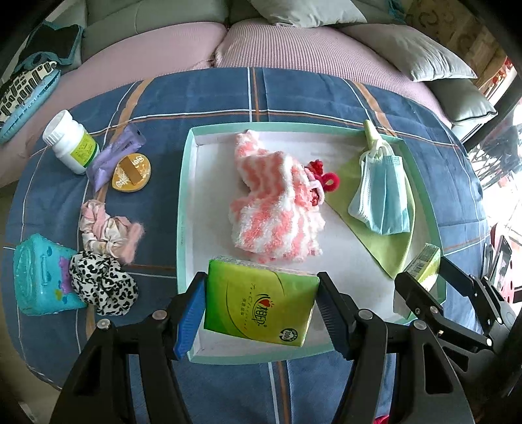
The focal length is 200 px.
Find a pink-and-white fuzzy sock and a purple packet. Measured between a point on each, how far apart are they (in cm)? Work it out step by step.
Pink-and-white fuzzy sock: at (273, 202), depth ≈ 14.4 cm
Purple packet: at (114, 153), depth ≈ 19.6 cm
Offset in the image plane ≈ 21.1 cm
Depth offset = 19.6 - 14.4 = 5.2 cm
Distance = sqrt(offset in the image plane^2 + depth offset^2) = sqrt(21.1^2 + 5.2^2) = 21.7 cm
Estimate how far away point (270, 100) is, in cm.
25.5
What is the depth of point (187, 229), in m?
0.178
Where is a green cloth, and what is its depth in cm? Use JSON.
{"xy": [384, 251], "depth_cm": 19.3}
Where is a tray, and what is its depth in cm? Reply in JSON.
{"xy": [183, 196], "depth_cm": 17.3}
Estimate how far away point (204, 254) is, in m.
0.184
